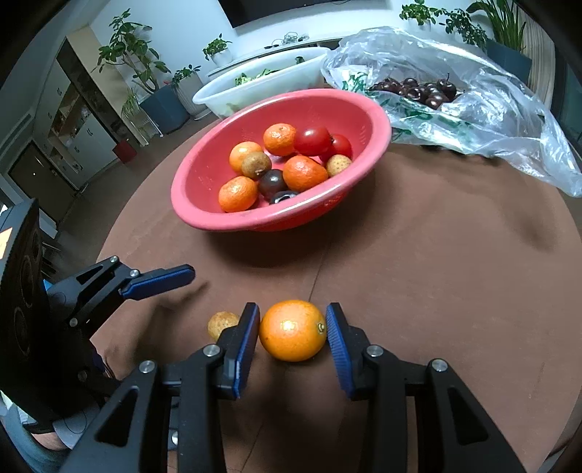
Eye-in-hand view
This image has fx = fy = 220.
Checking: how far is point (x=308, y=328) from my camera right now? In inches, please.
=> 4 in
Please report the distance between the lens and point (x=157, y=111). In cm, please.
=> 167 cm
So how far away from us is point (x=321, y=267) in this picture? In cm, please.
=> 16 cm
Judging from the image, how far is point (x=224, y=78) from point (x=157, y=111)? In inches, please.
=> 86 in
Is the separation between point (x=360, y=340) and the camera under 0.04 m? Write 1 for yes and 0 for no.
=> 0
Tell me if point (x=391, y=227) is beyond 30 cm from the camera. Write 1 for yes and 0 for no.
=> 0
